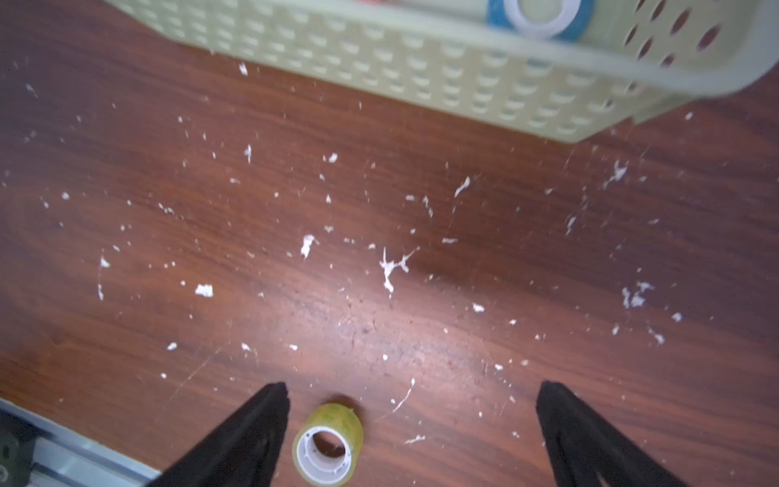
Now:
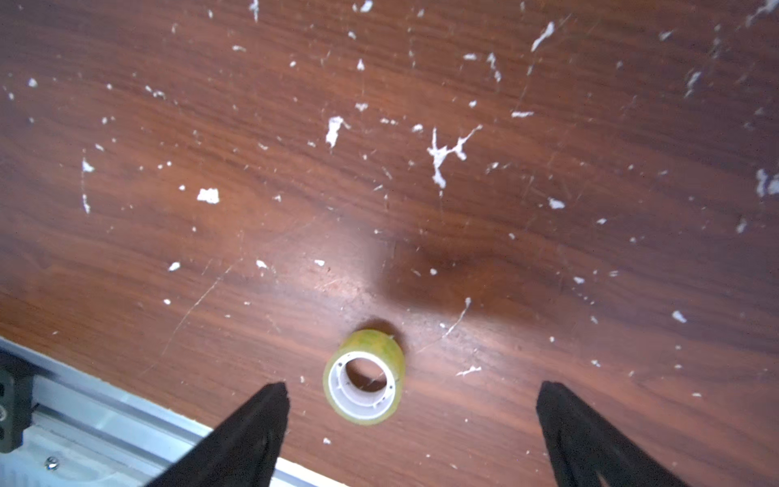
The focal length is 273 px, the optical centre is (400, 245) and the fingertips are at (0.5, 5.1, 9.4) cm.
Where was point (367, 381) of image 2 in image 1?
[331, 447]
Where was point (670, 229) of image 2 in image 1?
[564, 330]
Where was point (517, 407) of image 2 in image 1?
[455, 471]
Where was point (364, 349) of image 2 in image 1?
[326, 424]
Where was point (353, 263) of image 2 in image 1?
[320, 348]
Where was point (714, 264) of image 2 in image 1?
[598, 357]
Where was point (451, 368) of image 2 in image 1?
[400, 437]
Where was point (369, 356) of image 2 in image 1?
[331, 430]
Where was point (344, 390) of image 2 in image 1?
[310, 458]
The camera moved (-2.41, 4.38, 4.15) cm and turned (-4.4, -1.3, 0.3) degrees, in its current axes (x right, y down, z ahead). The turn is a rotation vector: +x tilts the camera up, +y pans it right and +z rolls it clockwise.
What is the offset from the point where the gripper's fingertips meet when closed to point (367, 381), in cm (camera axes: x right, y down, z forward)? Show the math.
Match in image 1: (331, 447)
Lens distortion: small, but non-square pixels can throw off triangulation
Depth ≈ 16.1 cm
Right of the camera ≈ -2.0 cm
Down from the camera ≈ 7.5 cm
From the fingertips = (right, down, depth) − fingertips = (-2.0, 7.5, 16.1) − (0.5, 5.1, 9.4) = (-2.5, 2.4, 6.7) cm
Is that point where the fingertips would close? no
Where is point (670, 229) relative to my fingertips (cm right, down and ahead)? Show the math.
Match in image 1: (564, 330)
Lens distortion: small
Corrected for the turn = (564, 330) rotated by (4.4, 1.3, -0.3) degrees = (569, 308)
Disparity in x = 569 − 670 = -101 px
Pixels from centre = 569 − 400 = 169 px
Depth = (focal length × move right − pixels from centre × move ahead) / disparity = (273 × (-2.41) − 169 × 4.15) / (-101) = (-657.93 − 701.35) / (-101) = -1359.28 / (-101) = 13.5 cm
Right of the camera = (x − centre x) × depth / focal length = (670 − 400) × 13.5 / 273 = 13.4 cm
Down from the camera = (y − centre y) × depth / focal length = (229 − 245) × 13.5 / 273 = -0.8 cm
From the fingertips = (right, down, depth) − fingertips = (13.4, -0.8, 13.5) − (0.5, 5.1, 9.4) = (12.9, -5.9, 4.1) cm
Is that point where the fingertips would close? no
